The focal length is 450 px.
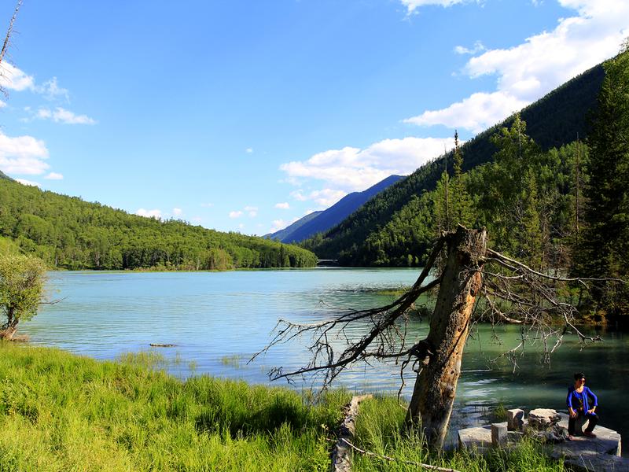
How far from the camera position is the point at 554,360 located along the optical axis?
2092 centimetres

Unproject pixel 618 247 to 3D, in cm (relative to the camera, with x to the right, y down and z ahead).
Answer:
(2187, 82, 3143)

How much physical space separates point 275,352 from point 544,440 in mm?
18556

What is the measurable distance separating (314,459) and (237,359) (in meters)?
17.3

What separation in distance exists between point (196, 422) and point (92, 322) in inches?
1321

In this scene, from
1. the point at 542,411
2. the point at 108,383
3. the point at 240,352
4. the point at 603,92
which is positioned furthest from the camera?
the point at 603,92

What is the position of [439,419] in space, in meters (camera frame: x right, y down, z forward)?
(2.10, 3.07, 7.39)

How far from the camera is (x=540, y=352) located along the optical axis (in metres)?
23.1

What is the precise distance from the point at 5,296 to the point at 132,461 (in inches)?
948

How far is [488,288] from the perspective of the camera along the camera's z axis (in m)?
7.90

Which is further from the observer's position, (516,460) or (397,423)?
(397,423)

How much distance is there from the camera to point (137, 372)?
14843 millimetres

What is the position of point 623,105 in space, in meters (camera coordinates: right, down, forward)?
(23.25, -9.85, 32.89)

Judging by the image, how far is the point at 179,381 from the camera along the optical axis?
14.5m

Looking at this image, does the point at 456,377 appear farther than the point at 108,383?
No

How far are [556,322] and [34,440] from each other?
32113 mm

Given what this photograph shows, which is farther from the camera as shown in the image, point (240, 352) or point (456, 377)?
point (240, 352)

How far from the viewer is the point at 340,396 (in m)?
12.9

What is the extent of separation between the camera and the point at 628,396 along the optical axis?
14703mm

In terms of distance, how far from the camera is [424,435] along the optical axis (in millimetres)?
7331

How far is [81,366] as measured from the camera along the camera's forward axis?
14593 mm

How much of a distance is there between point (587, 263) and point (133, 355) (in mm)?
30938

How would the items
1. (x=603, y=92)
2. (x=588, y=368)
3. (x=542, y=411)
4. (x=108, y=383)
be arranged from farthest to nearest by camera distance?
(x=603, y=92)
(x=588, y=368)
(x=108, y=383)
(x=542, y=411)
